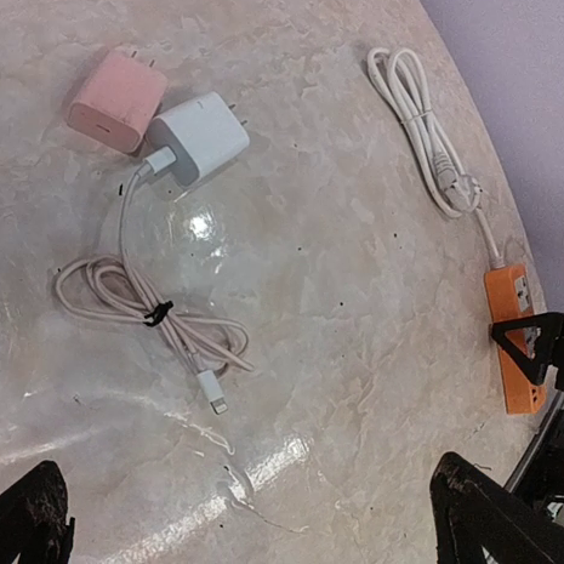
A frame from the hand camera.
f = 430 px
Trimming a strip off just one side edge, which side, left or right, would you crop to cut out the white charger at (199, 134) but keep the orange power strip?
left
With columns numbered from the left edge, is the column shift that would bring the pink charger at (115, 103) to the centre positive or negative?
positive
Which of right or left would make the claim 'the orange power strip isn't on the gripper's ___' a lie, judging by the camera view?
right
